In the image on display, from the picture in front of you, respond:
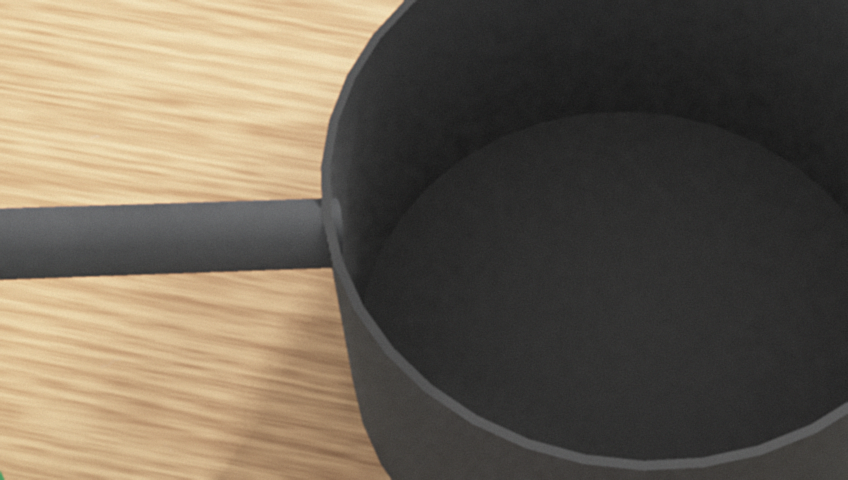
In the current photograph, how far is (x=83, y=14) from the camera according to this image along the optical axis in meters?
0.929

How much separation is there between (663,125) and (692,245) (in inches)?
2.02

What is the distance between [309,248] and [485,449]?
0.083m

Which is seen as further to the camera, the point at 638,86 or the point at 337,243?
the point at 638,86

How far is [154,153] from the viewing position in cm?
89.7

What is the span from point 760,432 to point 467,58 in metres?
0.162

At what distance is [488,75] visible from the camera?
2.794 ft

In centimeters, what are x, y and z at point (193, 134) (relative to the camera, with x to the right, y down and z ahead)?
(-8.5, -3.9, 90.0)

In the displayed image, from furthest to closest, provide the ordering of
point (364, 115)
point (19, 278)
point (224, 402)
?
point (224, 402) → point (364, 115) → point (19, 278)

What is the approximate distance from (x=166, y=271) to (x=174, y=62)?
7.48 inches

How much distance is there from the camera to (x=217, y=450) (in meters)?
0.836

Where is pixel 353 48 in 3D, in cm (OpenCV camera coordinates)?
(-2.7, -7.2, 91.7)

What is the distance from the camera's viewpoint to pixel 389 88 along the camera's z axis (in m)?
0.805

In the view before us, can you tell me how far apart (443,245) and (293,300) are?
57 millimetres

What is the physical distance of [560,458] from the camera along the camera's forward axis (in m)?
0.705

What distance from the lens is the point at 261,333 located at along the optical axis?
0.858 m

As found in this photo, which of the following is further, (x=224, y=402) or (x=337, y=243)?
(x=224, y=402)

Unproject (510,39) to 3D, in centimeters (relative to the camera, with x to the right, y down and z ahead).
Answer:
(3.0, -6.9, 84.0)

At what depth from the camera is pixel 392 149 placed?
2.738 ft

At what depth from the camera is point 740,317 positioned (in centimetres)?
85.0

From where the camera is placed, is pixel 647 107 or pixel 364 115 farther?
pixel 647 107

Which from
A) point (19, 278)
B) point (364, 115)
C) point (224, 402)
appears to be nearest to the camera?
point (19, 278)

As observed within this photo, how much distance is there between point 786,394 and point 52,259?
0.262 meters
